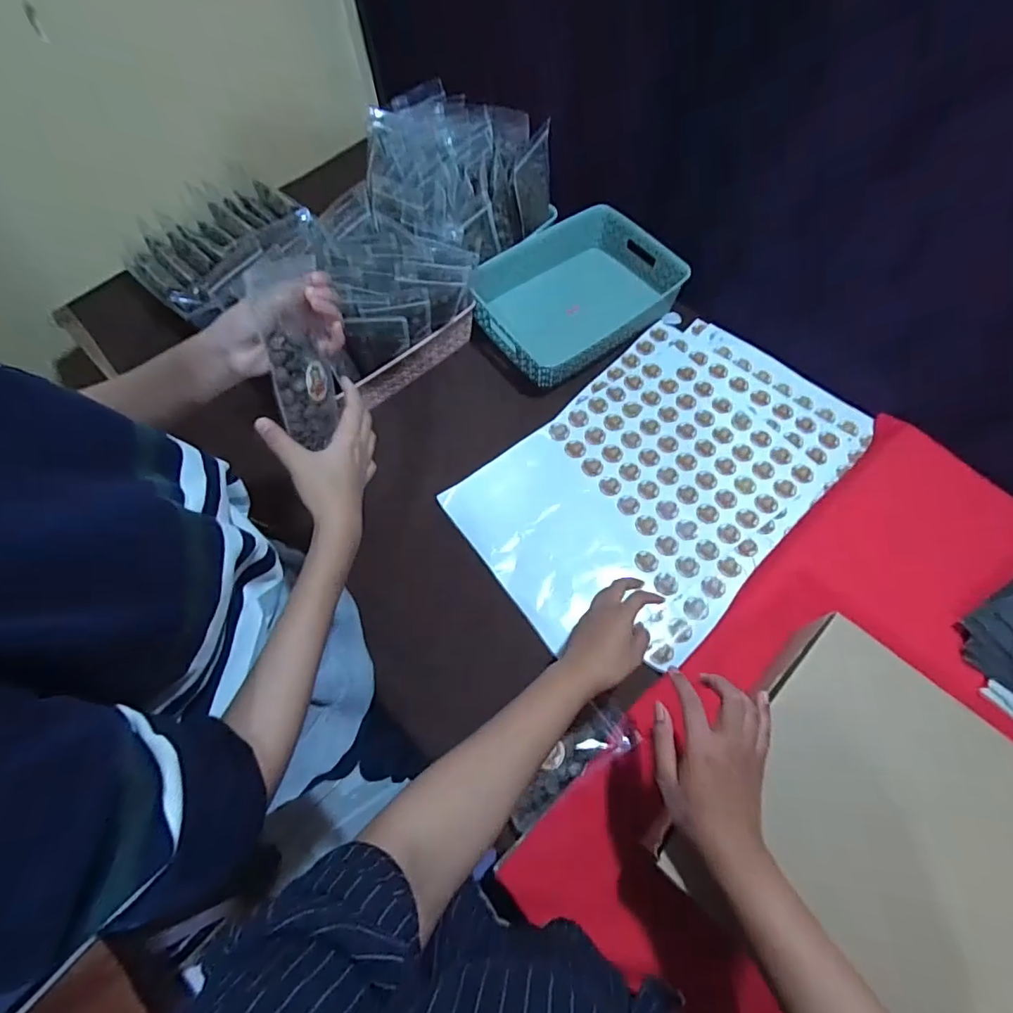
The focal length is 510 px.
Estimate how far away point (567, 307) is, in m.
0.83
